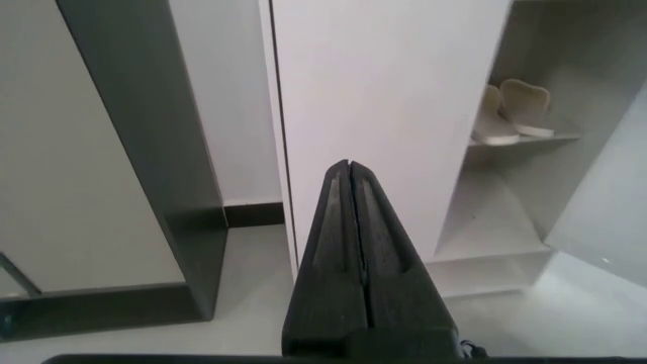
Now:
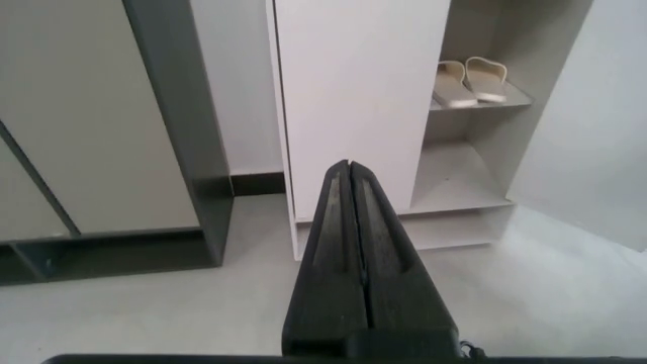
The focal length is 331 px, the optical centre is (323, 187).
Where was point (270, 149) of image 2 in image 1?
[271, 176]
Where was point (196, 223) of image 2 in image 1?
[179, 274]
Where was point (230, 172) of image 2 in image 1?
[224, 202]
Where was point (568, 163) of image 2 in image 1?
[630, 211]
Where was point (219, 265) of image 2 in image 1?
[210, 318]
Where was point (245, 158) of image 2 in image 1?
[241, 186]
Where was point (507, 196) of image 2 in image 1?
[547, 241]
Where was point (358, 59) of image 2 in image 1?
[382, 93]
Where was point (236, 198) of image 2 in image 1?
[230, 231]
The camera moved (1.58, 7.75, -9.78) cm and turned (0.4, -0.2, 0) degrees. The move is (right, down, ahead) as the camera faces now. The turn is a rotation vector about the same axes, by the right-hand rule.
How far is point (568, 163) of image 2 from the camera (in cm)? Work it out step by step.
In image 1: (630, 211)
Lens distortion: small
Without the rotation = (630, 211) rotated by (-0.4, 0.2, 0) degrees = (632, 213)
Parallax in x = 632 - 568 = 64 px
Pixels from centre = 632 - 323 = 309 px
Depth = (focal length * move right - pixels from centre * move ahead) / parallax = (331 * 1.58 - 309 * (-9.78)) / 64 = (522.98 - (-3022.02)) / 64 = 3545 / 64 = 55.4 cm
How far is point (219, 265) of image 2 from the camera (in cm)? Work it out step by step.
In image 1: (210, 318)
Lens distortion: small
Without the rotation = (210, 318) rotated by (-0.4, 0.2, 0) degrees = (211, 321)
Parallax in y = 321 - 265 = 56 px
Pixels from centre = 321 - 187 = 134 px
Depth = (focal length * move down - pixels from centre * move ahead) / parallax = (331 * 7.75 - 134 * (-9.78)) / 56 = (2565.25 - (-1310.52)) / 56 = 3875.77 / 56 = 69.2 cm
